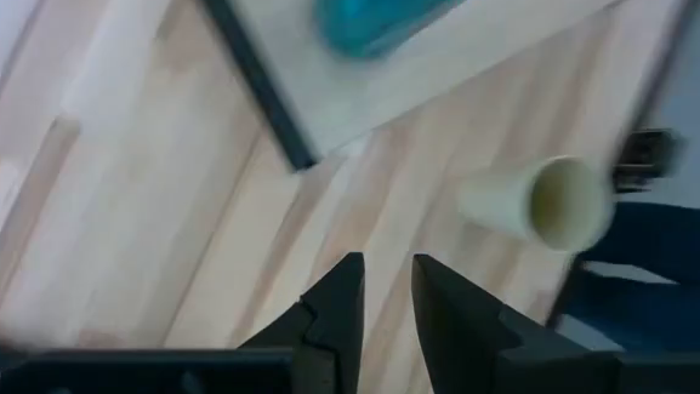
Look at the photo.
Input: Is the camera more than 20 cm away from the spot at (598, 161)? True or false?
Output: True.
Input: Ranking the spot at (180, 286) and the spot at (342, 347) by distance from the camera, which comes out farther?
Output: The spot at (180, 286).
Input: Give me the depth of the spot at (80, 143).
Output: ~35 cm.
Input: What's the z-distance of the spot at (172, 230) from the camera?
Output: ~37 cm.
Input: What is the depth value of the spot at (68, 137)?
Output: ~35 cm.
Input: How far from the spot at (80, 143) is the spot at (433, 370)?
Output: ~38 cm.
